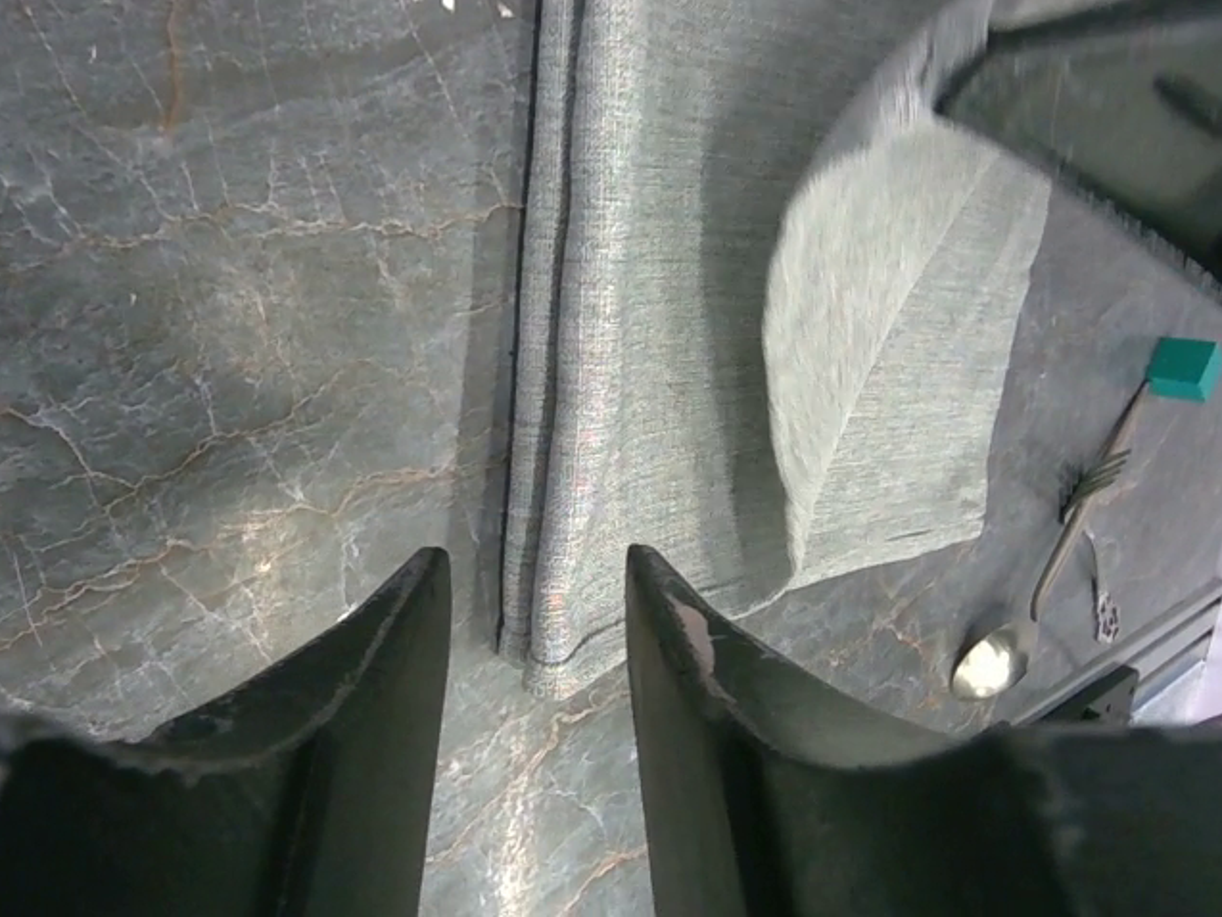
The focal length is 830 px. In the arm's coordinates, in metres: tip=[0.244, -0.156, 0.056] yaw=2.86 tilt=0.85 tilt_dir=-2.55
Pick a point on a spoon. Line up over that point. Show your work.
Spoon: at (990, 668)
Spot straight below the gripper: (405, 494)
Error right in the image ≈ 0.301 m
Error up in the image ≈ -0.145 m
Image right, in the arm's axes = (cos(yaw), sin(yaw)) = (cos(2.86), sin(2.86)) = (-0.961, 0.278)
Image up, in the arm's axes = (-sin(yaw), cos(yaw)) = (-0.278, -0.961)
Move = error right × image right + error up × image up = 0.301 × (-0.961, 0.278) + (-0.145) × (-0.278, -0.961) = (-0.249, 0.223) m
Target = tip + move = (0.244, -0.156) + (-0.249, 0.223) = (-0.005, 0.067) m
Distance to move = √((-0.249)² + 0.223²) = 0.334 m
Lined up to begin with (within 0.02 m)? 0.334 ≥ 0.02, so no
